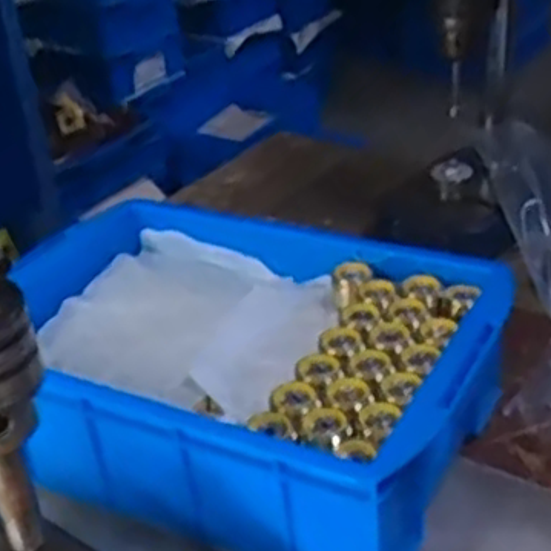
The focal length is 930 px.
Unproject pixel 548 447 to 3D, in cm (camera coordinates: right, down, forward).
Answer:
(19.1, 12.0, 63.7)

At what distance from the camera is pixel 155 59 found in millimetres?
1900

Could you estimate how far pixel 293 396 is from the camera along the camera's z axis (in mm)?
561

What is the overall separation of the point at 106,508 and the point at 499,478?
264 mm

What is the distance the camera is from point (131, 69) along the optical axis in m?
1.875

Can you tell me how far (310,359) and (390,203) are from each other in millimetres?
405

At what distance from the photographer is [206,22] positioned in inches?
83.87

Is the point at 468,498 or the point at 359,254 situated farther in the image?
the point at 359,254

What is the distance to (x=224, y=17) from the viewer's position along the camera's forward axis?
2.190 meters

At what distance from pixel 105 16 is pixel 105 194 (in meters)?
0.353

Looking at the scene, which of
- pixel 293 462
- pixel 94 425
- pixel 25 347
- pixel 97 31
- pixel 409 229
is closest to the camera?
pixel 25 347

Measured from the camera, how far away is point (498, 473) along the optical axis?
2.048ft

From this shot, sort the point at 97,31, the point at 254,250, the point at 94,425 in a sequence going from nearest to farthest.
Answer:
1. the point at 94,425
2. the point at 254,250
3. the point at 97,31

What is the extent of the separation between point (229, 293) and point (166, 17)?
4.499 feet

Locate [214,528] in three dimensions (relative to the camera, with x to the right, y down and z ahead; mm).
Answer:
(-38, 156, 570)

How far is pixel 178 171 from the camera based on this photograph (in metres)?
1.842

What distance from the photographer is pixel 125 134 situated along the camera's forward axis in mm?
1759

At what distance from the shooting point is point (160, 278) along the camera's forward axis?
728 millimetres

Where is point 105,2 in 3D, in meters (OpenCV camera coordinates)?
(-0.321, -0.517, 1.804)

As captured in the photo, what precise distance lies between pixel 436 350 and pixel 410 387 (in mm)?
40

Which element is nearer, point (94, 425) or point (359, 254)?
point (94, 425)

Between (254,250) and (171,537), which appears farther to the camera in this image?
(254,250)

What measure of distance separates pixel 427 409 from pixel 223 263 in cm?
27.1
